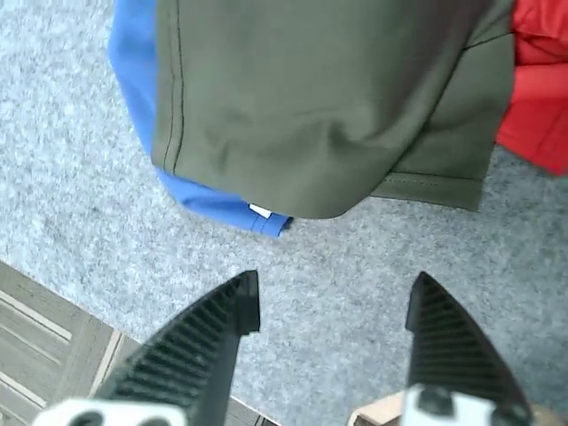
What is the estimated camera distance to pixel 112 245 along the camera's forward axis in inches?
12.15

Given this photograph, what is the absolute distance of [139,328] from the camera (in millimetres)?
306

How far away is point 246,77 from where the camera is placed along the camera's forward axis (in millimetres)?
192

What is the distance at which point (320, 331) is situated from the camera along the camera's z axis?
27.0 cm

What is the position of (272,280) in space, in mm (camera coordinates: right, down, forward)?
(-7, 46, 277)

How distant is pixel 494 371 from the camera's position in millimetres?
84

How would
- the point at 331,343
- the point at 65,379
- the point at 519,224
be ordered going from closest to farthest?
1. the point at 519,224
2. the point at 331,343
3. the point at 65,379

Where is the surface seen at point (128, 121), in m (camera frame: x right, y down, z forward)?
(-0.115, -0.069, 0.300)

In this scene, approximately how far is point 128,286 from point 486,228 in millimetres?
253

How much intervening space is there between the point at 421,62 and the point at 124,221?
0.232 metres

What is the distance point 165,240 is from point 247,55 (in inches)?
6.39

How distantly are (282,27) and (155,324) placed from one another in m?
0.231

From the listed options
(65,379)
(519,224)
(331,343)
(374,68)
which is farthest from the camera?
(65,379)

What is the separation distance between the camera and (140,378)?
0.086 meters

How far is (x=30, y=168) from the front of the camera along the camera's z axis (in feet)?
1.064

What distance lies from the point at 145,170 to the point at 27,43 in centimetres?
14.6

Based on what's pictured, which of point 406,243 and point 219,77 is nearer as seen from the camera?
point 219,77

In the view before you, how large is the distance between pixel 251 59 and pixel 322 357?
19.3 cm

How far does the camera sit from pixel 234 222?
267 millimetres

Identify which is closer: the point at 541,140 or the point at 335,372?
the point at 541,140

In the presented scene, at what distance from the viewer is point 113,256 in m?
0.309

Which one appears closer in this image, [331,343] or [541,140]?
[541,140]

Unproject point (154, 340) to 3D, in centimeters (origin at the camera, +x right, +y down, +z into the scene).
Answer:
(-3.0, 3.0, 9.6)
